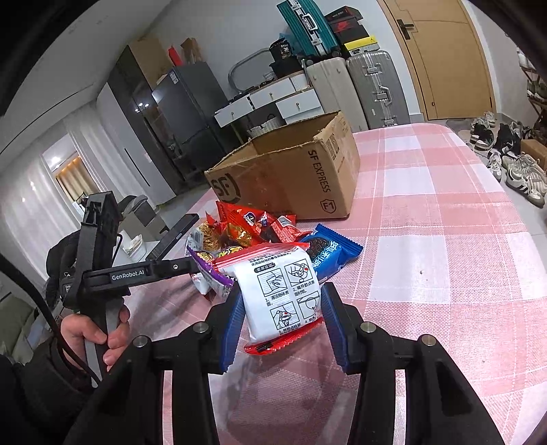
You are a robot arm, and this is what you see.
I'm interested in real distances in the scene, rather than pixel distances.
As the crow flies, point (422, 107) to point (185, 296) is 228.0 cm.
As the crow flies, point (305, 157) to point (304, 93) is 155.2 cm.
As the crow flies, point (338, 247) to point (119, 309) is 23.9 cm.
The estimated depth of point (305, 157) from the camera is 20.7 cm.
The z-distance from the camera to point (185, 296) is 27.2 cm.
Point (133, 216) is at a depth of 117.5 cm.
